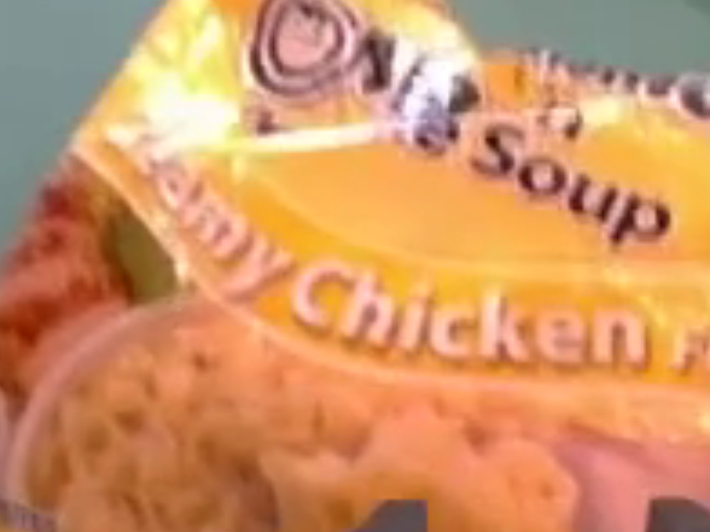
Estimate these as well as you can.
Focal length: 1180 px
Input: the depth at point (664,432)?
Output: about 144 mm
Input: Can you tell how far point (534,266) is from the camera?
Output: about 155 mm
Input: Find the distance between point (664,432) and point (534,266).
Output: about 28 mm
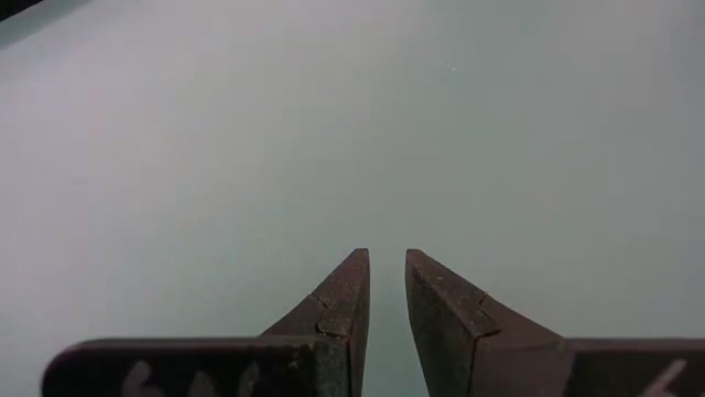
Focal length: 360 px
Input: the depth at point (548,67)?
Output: about 169 mm
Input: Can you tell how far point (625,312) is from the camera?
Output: about 116 mm
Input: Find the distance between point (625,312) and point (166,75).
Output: about 212 mm
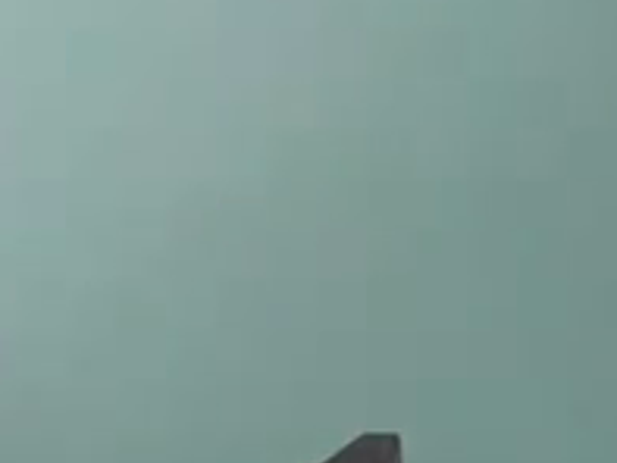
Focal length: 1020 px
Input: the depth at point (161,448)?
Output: about 164 mm
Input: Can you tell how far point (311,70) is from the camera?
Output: about 190 mm
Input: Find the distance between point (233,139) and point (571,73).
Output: about 62 mm
